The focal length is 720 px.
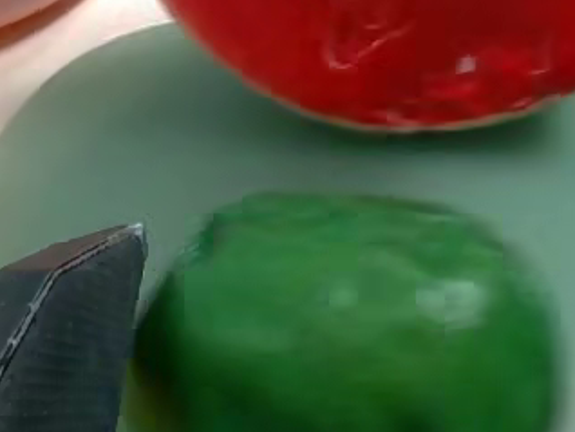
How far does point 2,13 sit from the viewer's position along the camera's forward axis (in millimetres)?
228

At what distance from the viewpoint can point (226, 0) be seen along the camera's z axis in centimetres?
17.3

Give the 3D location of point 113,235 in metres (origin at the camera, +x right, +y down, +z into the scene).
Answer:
(-0.022, 0.002, 0.091)

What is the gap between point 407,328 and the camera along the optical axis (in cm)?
8.5

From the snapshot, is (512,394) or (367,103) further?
(367,103)

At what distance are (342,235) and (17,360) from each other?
0.044 m

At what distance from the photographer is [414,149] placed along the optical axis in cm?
18.6

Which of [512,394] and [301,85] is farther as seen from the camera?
[301,85]

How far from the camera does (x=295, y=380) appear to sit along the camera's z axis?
0.085 metres

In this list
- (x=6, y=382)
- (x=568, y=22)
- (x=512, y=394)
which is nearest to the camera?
(x=6, y=382)

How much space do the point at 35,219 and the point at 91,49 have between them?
80mm

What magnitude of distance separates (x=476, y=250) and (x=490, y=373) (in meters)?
0.017

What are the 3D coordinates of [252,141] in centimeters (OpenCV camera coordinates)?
(-0.9, -2.0, 19.0)

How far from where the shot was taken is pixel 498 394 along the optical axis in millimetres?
86

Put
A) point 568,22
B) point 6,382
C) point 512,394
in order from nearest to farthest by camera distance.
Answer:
point 6,382, point 512,394, point 568,22

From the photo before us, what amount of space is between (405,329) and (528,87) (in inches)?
4.34

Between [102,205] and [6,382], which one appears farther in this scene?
[102,205]

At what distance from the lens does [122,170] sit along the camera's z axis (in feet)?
0.606

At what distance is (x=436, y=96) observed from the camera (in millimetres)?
177

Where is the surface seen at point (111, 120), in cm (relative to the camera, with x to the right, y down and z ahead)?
(-4.9, -2.7, 20.0)

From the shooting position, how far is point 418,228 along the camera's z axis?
0.096 m

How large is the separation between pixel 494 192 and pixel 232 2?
0.080m
